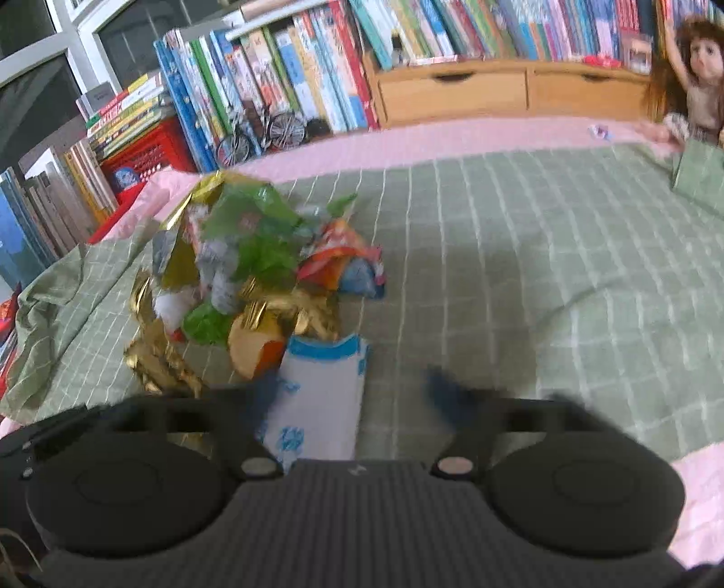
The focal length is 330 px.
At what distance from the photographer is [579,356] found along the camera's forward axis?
165 millimetres

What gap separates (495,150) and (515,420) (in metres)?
0.37

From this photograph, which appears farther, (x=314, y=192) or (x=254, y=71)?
(x=254, y=71)

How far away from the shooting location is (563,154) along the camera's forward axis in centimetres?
32.2

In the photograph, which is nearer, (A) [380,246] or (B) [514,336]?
(B) [514,336]

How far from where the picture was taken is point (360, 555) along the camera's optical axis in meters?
0.04

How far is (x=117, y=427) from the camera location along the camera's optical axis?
6.3cm

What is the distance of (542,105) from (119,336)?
25.68 inches

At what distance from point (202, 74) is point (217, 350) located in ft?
1.64

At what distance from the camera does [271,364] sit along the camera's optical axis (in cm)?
21.5

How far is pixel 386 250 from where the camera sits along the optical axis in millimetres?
278

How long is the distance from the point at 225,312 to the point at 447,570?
0.24 meters

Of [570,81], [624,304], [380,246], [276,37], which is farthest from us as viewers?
[276,37]

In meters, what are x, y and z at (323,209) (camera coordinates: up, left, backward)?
(0.062, 0.027, -0.259)

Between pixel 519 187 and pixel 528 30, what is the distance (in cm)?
31.4

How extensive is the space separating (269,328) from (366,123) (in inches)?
17.24

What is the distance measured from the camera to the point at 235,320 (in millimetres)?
238

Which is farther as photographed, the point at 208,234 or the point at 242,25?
the point at 242,25

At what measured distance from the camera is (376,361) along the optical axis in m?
0.21

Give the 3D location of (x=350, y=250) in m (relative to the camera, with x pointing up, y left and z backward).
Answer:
(0.026, 0.005, -0.236)

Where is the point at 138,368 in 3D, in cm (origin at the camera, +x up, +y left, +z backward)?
(-4.7, 12.8, -16.3)

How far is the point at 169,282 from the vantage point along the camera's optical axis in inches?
10.48

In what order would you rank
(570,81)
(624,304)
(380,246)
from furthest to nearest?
(570,81), (380,246), (624,304)
